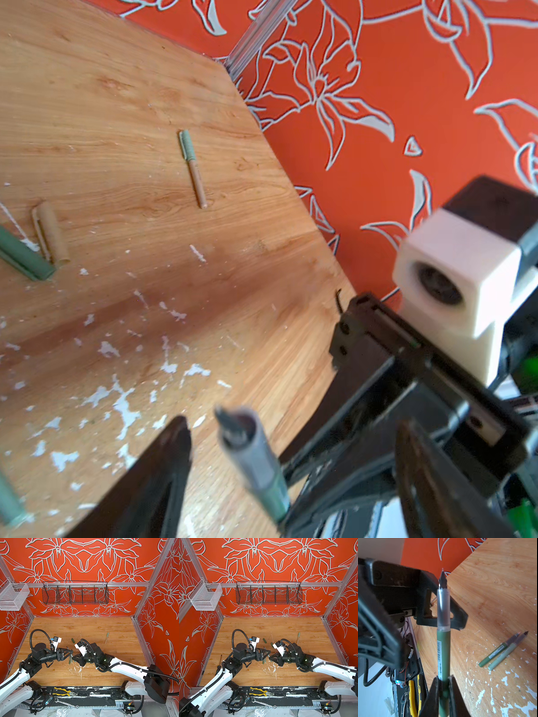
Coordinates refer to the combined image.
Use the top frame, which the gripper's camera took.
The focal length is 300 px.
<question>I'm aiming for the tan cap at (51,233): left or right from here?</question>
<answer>Left</answer>
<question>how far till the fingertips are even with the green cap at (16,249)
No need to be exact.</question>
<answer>Approx. 6 in</answer>
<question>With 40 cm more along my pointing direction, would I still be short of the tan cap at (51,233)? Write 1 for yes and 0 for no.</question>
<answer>0</answer>
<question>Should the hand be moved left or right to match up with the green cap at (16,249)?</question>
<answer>Left</answer>
